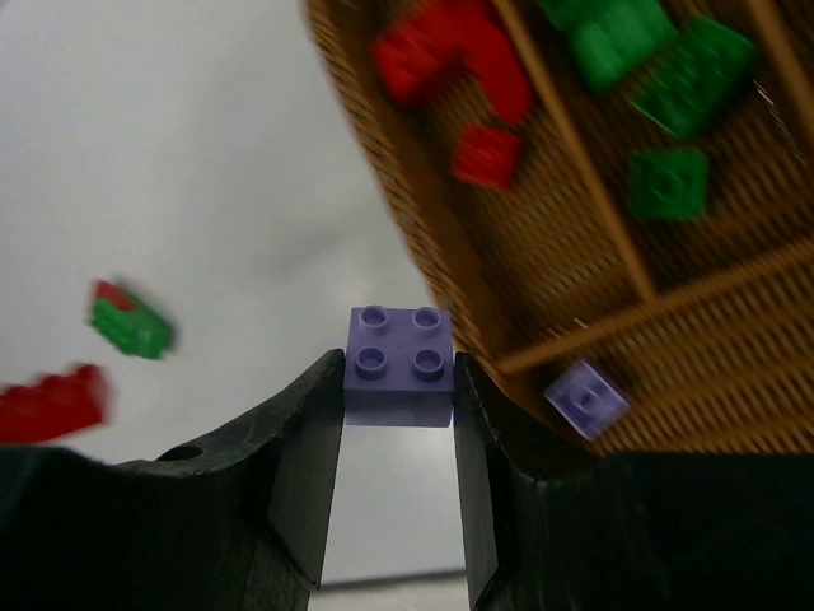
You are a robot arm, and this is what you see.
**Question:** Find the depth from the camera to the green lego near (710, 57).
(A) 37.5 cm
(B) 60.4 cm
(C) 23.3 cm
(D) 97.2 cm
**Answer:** C

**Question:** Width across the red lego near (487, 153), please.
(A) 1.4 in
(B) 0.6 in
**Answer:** A

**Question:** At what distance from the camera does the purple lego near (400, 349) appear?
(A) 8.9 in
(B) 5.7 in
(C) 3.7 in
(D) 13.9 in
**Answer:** B

